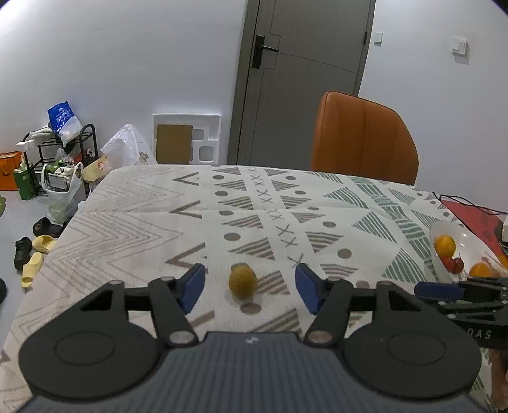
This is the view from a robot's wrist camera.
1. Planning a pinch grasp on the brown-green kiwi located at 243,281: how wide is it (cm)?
2.4
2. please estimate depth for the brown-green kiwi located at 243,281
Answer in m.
0.193
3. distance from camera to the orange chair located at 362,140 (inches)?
27.6
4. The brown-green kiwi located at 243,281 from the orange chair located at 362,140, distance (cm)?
69.9
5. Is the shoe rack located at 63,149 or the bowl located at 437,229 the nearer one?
bowl
